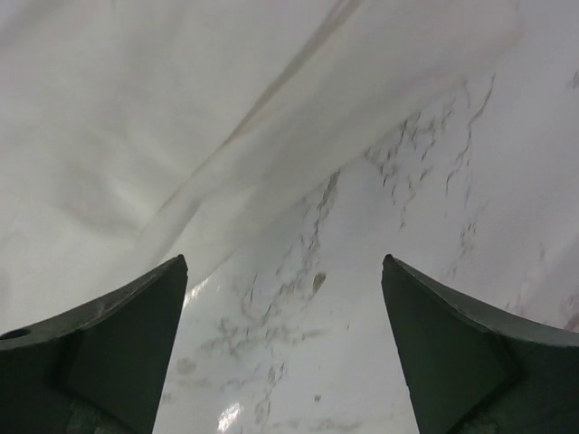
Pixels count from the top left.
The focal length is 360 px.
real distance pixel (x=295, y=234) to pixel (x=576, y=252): 19.2 cm
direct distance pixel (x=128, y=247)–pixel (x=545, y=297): 27.8 cm
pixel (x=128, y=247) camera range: 20.4 cm
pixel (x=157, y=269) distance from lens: 12.9 cm
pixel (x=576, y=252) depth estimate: 23.6 cm
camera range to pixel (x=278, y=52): 18.0 cm
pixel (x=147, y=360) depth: 10.8 cm
